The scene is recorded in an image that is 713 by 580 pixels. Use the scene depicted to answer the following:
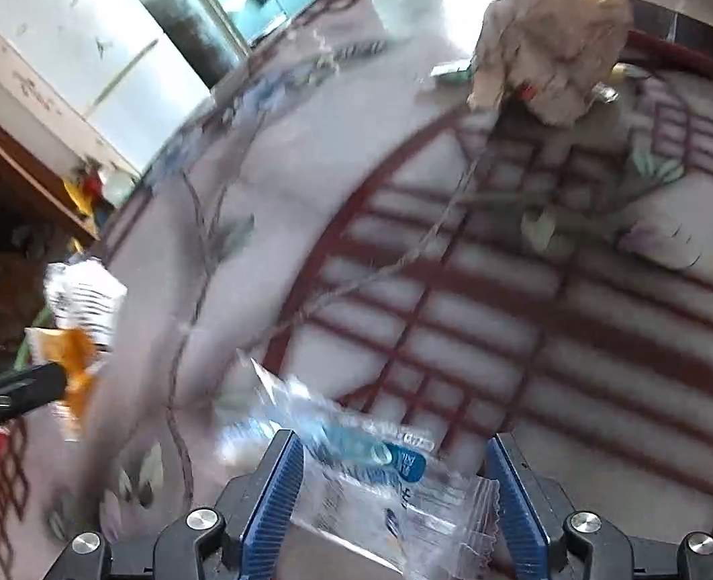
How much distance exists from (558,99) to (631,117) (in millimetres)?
52

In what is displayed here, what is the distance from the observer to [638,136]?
16.1 centimetres

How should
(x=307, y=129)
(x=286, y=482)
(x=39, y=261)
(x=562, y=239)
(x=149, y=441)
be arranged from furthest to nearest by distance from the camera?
(x=39, y=261) > (x=307, y=129) > (x=149, y=441) > (x=562, y=239) > (x=286, y=482)

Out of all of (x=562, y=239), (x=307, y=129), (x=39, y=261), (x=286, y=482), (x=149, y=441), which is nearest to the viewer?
(x=286, y=482)

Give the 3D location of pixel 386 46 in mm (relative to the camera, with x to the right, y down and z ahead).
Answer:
(19, -185, 275)

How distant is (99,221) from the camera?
5.623 ft

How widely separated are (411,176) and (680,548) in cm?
18.5

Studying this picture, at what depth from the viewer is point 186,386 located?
191mm

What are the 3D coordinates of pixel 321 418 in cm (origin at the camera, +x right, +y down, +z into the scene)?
(-1.4, 4.8, 15.1)

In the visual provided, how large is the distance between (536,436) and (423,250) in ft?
0.291

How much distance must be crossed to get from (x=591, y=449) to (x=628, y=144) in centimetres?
14.4

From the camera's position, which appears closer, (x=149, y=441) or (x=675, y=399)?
(x=675, y=399)

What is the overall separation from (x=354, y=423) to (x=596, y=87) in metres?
0.187

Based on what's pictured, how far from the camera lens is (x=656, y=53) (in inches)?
7.06

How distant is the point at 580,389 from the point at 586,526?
2.68 inches

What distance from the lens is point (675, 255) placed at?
129mm

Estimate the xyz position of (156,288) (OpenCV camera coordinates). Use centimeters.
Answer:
(-12.5, -0.3, 23.7)

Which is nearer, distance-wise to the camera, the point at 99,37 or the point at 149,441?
the point at 149,441

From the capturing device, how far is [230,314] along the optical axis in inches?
7.86

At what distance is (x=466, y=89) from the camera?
217mm

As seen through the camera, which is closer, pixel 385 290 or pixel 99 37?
pixel 385 290

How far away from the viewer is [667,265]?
129mm

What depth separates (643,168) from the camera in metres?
0.152
